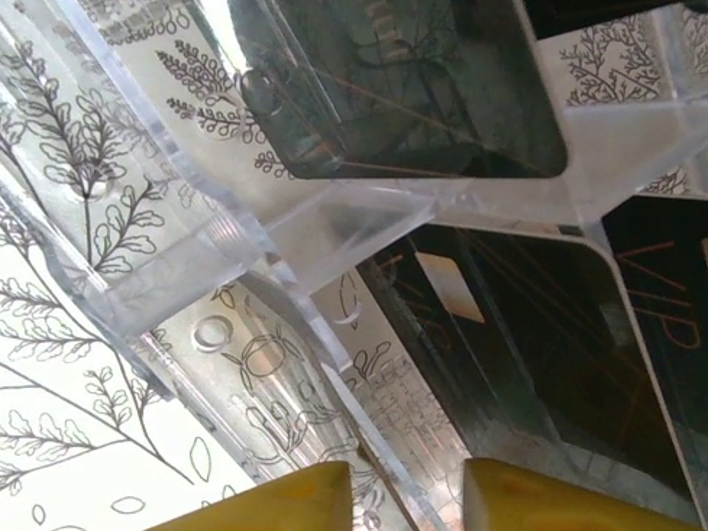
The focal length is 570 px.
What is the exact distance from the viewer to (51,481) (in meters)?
0.117

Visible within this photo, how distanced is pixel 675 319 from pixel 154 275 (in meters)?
0.089

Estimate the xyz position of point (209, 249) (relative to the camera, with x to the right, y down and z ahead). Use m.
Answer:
(-0.027, -0.003, 0.108)

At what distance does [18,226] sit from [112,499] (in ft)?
0.196

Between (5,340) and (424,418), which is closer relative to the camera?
(5,340)

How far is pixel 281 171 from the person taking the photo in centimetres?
11.4

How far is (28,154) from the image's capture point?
100 millimetres

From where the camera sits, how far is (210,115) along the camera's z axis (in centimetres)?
10.7

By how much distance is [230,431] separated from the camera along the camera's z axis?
12.6 cm

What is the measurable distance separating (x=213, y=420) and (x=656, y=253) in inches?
3.72

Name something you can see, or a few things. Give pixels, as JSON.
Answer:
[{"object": "credit cards", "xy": [542, 330]}]

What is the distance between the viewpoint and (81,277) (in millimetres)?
108

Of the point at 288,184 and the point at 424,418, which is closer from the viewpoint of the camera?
the point at 288,184

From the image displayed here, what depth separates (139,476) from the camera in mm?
123

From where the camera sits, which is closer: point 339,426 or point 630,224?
point 630,224

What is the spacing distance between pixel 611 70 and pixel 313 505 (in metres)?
0.117

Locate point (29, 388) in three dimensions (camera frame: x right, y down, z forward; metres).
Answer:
(-0.061, 0.023, 0.111)

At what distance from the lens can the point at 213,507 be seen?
0.076m
